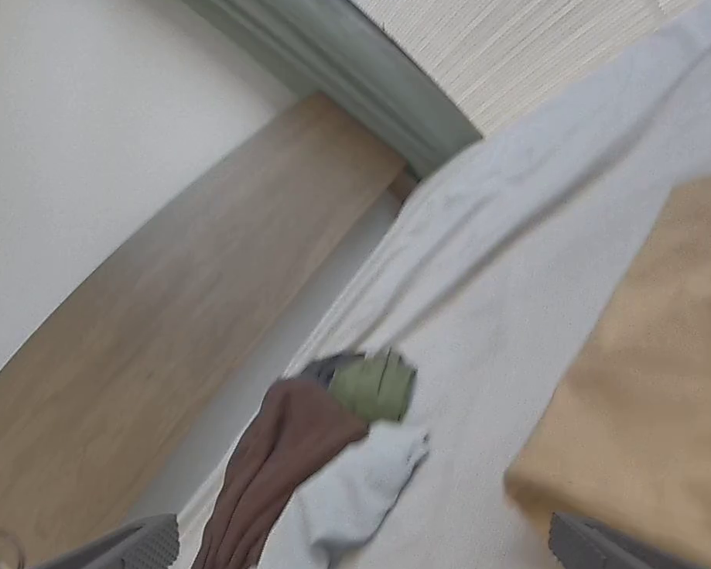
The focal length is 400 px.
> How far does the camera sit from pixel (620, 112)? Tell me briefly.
0.496 metres, roughly.
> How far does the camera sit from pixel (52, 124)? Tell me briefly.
0.894 metres, roughly.
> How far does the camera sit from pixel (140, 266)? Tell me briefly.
0.867 metres, roughly.
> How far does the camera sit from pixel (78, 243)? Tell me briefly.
0.850 metres, roughly.
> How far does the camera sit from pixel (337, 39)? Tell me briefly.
1.073 metres, roughly.
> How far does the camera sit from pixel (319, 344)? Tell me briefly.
0.819 metres, roughly.
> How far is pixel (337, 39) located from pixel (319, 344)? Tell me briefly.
0.869 metres or so.
